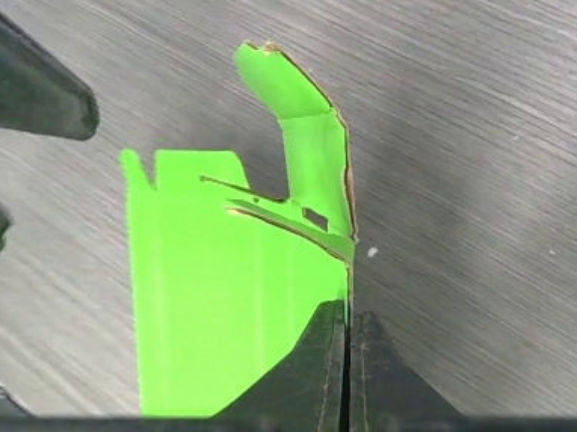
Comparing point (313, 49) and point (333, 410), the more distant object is point (313, 49).
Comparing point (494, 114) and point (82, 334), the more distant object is point (82, 334).
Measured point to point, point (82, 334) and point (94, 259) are 4 cm apart.
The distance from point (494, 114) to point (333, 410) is 21 cm.
